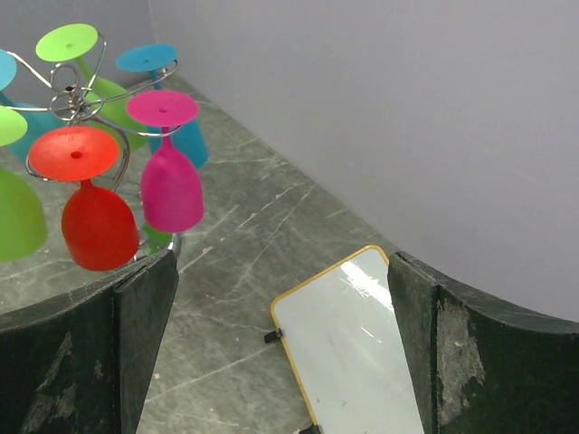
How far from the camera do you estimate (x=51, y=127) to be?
456 millimetres

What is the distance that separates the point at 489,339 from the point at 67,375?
91mm

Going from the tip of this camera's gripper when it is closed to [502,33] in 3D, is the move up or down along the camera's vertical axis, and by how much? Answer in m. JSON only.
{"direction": "up", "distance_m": 0.223}

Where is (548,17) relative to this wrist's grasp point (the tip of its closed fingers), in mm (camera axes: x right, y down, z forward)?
(266, -222, 217)

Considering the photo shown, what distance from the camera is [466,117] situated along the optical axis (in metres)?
0.482

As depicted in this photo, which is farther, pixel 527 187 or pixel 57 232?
pixel 57 232

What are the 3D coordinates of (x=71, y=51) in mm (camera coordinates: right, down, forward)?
(-278, -202, 434)

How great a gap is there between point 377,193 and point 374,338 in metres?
0.285

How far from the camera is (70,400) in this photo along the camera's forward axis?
7.6 centimetres

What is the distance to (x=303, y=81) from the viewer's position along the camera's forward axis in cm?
65.9

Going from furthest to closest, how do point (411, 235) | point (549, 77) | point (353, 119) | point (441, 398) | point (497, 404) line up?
point (411, 235) > point (353, 119) > point (549, 77) > point (441, 398) > point (497, 404)

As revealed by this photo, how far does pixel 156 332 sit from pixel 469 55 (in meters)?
0.473

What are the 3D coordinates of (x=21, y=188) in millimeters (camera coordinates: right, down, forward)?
(-314, -30, 402)

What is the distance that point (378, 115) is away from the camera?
0.585 metres

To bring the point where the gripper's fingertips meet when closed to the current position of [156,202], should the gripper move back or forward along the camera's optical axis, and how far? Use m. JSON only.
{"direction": "forward", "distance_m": 0.305}

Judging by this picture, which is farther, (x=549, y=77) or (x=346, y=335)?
(x=346, y=335)

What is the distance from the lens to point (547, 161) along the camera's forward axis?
44.0 cm

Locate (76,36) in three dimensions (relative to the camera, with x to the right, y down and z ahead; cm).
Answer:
(-27.8, -22.5, 44.5)

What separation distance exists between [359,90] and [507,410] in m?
0.570

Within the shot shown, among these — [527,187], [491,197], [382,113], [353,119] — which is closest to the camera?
[527,187]

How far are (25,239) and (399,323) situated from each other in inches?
18.35

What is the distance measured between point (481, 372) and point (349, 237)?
657mm

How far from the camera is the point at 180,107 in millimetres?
399

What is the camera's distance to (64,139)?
34.3 centimetres

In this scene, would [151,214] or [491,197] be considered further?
[491,197]

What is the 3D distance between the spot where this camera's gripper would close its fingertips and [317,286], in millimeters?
438

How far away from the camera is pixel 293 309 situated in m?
0.578
